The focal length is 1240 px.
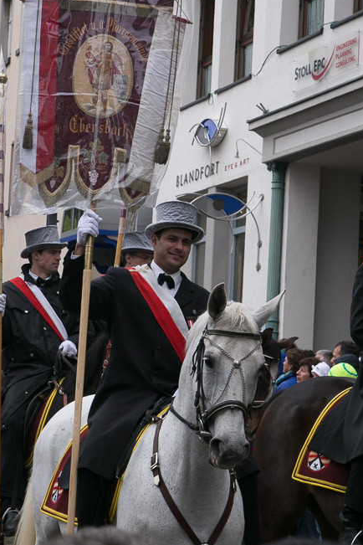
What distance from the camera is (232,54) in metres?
19.7

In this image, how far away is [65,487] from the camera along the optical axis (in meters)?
7.28

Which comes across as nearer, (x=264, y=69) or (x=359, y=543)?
(x=359, y=543)

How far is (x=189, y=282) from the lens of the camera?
7.34m

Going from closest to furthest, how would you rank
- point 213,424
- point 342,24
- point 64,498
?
point 213,424, point 64,498, point 342,24

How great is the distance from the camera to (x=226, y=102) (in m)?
19.3

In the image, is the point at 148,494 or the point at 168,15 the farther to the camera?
the point at 168,15

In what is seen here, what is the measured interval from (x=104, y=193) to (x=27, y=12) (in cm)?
130

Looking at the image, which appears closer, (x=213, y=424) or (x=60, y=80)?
(x=213, y=424)

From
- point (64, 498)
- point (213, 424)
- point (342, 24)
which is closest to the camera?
point (213, 424)

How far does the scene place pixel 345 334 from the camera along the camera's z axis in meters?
17.8

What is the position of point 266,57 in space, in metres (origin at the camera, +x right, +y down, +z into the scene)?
(1.23, -3.11, 17.93)

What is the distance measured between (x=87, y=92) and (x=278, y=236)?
30.7 feet

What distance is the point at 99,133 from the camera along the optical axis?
836 centimetres

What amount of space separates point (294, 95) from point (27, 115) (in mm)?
9180

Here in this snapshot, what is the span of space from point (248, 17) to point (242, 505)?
13689 mm

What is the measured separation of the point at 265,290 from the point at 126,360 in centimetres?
1070

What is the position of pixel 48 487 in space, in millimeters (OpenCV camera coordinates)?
(-830, 1336, 7746)

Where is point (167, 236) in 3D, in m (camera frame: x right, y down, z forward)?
(-0.08, -0.21, 7.14)

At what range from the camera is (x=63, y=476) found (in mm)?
7322

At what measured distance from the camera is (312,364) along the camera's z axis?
12832mm

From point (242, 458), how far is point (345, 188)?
12.6 metres

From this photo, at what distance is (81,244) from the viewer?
7328 mm
